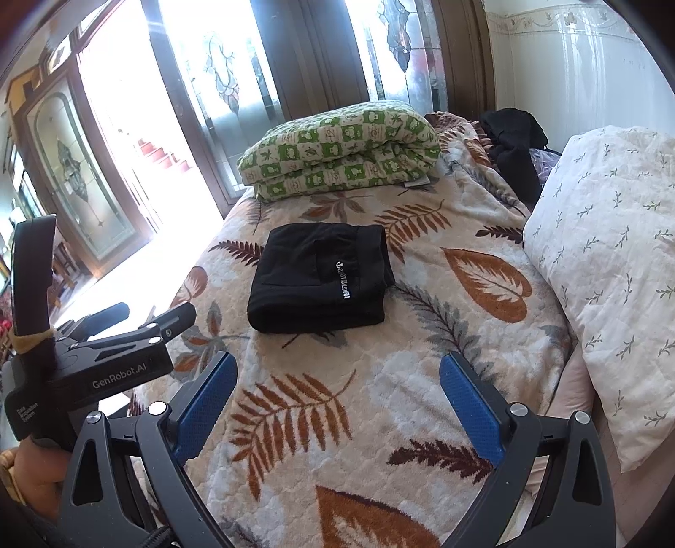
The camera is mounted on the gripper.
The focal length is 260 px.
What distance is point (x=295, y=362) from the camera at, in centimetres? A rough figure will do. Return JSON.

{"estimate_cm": 32}

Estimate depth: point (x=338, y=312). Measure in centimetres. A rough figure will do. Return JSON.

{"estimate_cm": 34}

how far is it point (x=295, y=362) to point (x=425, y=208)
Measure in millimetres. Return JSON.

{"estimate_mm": 376}

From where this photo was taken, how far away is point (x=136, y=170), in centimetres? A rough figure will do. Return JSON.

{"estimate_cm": 156}

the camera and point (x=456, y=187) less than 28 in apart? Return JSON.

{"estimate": true}

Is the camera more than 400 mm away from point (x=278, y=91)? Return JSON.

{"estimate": true}

